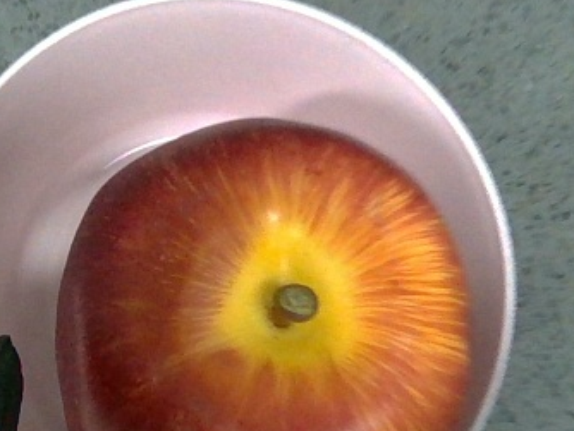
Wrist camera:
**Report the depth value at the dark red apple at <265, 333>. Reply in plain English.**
Its depth is about 10.3 cm.

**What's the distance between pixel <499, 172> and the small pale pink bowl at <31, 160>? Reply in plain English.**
That's roughly 12.8 cm.

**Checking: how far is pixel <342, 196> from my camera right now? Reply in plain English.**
11.0 cm.

